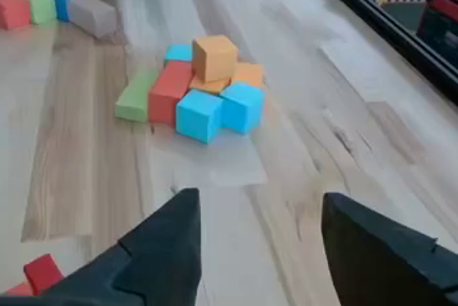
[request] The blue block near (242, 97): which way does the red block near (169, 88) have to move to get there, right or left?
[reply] Right
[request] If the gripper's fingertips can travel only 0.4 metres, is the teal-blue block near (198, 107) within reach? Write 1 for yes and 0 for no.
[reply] 1
